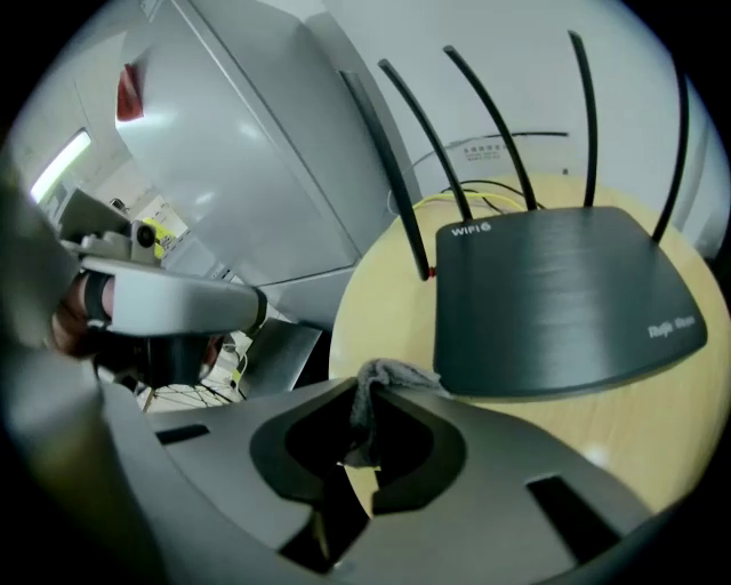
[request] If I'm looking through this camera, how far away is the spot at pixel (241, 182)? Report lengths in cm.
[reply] 25.1 centimetres
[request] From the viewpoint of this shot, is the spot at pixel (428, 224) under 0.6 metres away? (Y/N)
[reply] Y
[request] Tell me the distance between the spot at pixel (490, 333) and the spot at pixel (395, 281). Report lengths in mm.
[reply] 145 millimetres
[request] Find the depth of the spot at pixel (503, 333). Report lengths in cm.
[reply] 9.0 centimetres
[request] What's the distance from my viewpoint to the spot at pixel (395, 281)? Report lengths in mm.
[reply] 228 millimetres
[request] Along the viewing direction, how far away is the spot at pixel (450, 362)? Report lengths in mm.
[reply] 96 millimetres
